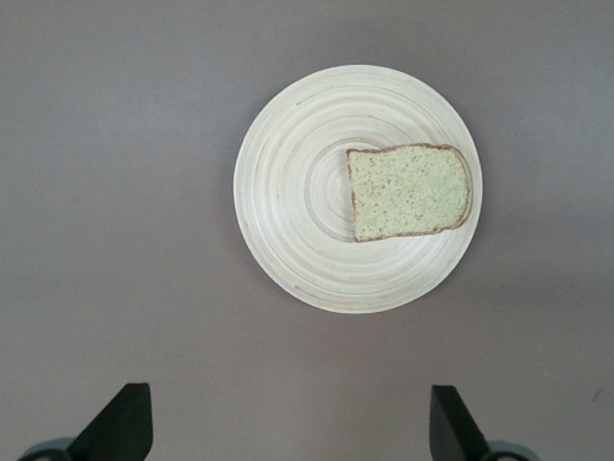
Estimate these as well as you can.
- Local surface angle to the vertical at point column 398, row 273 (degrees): 73
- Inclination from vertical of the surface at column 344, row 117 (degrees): 73
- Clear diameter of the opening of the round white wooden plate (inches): 11
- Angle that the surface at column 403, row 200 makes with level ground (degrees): 12
